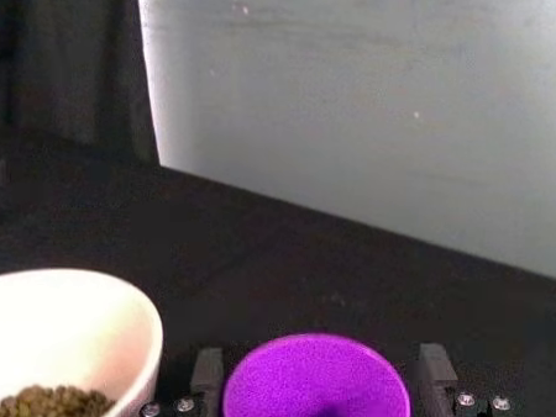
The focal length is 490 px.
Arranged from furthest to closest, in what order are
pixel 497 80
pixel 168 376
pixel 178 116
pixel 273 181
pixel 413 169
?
1. pixel 178 116
2. pixel 273 181
3. pixel 413 169
4. pixel 497 80
5. pixel 168 376

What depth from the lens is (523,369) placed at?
0.297m

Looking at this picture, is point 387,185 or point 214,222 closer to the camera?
point 214,222

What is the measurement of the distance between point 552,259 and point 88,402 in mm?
640

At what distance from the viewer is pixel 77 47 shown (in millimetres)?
870

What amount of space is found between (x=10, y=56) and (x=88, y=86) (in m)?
0.135

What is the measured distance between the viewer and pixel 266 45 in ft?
2.693

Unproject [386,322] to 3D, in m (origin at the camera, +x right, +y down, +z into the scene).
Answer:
(0.075, 0.080, 0.342)

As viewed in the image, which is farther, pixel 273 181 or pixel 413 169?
pixel 273 181

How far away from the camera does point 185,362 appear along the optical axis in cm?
31.3

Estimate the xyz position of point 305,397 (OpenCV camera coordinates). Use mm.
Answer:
(12, 79, 207)

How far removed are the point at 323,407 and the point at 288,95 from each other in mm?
682

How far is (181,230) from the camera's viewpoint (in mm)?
470

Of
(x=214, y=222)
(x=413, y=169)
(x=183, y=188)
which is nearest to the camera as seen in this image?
(x=214, y=222)

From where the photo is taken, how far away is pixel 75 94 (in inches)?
35.37

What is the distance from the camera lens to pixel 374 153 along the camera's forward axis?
77.3 centimetres

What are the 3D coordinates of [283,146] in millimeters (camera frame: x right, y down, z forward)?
(10, -113, 877)

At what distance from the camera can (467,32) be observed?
0.628 metres

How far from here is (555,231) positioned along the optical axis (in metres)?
0.659

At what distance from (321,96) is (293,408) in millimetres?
647

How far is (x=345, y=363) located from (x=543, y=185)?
1.844 feet

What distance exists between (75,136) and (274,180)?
386 millimetres

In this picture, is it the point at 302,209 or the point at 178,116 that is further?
the point at 178,116
